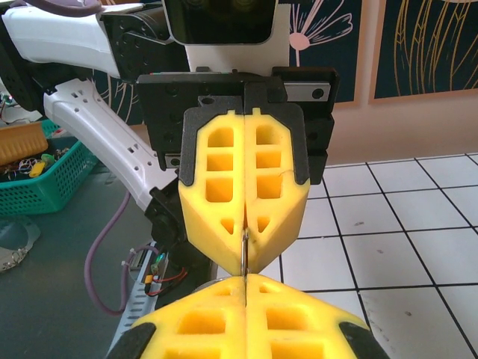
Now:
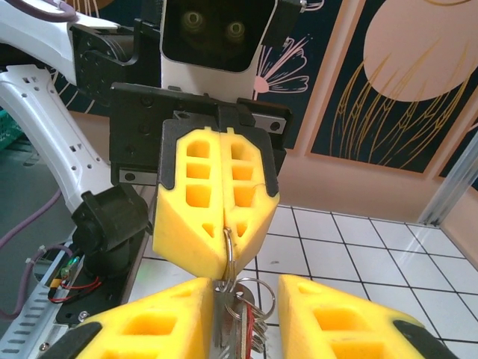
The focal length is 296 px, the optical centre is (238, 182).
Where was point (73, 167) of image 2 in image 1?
[136, 168]
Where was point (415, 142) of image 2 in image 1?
out of view
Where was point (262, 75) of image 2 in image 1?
[298, 30]
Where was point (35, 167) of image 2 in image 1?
[114, 183]
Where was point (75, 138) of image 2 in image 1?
[131, 140]
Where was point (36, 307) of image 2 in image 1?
[138, 302]
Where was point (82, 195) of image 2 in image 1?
[150, 192]
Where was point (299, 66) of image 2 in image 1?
[337, 6]
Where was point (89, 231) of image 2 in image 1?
[165, 224]
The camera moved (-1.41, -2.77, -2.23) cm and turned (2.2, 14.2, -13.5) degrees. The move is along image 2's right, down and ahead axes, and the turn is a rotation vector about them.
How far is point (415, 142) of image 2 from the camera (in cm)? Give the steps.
Same point in image 1: out of view, so can't triangulate
Depth by eye ≈ 70.8 cm
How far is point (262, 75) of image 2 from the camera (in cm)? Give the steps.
Same point in image 1: (298, 30)
Lens distortion: small
With the camera's turn undone = (298, 30) rotated by (-2.2, -14.2, 13.5) degrees = (255, 57)
Shift in y = 57 - 75 = -18 px
Pixels from centre = 57 - 182 = -125 px
Depth = (focal length · move down - pixels from centre · move ahead) / shift = (296 · (-2.77) - (-125) · (-2.23)) / (-18) = (-819.92 - 278.75) / (-18) = -1098.67 / (-18) = 61.0 cm
